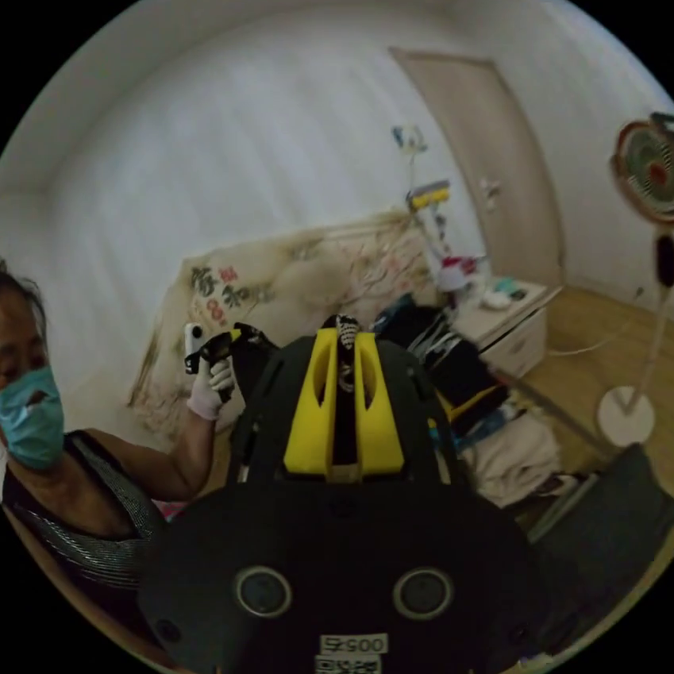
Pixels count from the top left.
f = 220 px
Check: the spot at x=190, y=256 nearer than 70 cm to camera? Write 1 for yes and 0 for no.
0
Can you measure the spot at x=222, y=250 to the spot at x=333, y=218?
59.1 cm.
How far off is the spot at x=333, y=218 from whoever took this picture?
108.4 cm.
The spot at x=222, y=250: more than 200 cm from the lens or not? Write 1 for yes and 0 for no.
0
What depth would a depth sensor at the camera report for the spot at x=197, y=163?
84.7 cm.
Work out how far the spot at x=282, y=337 is from the camera's viewpoint.
114.6 cm.
From the camera, how far is the spot at x=426, y=195?
113.6 cm.
From the camera, how far is the spot at x=422, y=148?
104.5 cm.
